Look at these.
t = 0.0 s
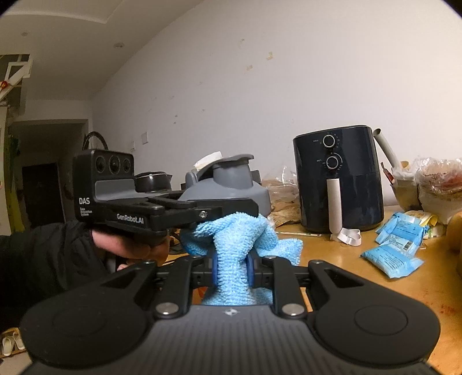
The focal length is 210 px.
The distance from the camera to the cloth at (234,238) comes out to 120 mm.
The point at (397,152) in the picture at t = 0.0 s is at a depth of 727 mm.
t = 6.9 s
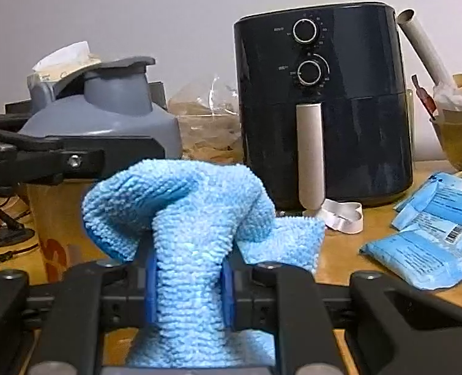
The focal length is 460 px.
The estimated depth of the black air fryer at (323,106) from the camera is 595 mm.
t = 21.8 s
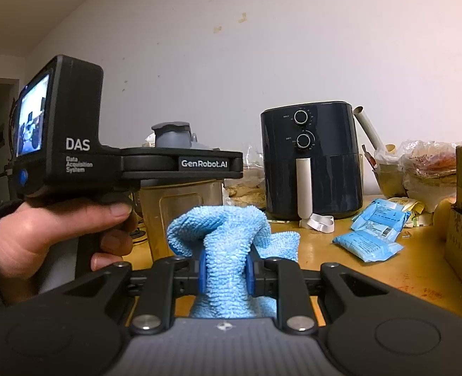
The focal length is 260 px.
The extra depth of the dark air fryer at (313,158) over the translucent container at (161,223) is 358 mm.
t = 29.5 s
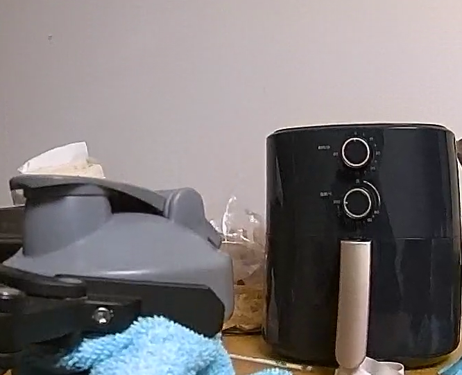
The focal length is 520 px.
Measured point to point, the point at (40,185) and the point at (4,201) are 1256 mm apart.
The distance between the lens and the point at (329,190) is 591 mm.
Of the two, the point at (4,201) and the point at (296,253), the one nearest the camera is the point at (296,253).
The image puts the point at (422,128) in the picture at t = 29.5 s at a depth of 585 mm.
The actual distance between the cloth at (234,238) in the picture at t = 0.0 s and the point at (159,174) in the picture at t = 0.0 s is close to 812 mm.
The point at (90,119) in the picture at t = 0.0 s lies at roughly 2389 mm from the camera.
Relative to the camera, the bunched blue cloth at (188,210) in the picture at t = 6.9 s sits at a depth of 126 mm.
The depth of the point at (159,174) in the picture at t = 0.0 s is 867 mm.
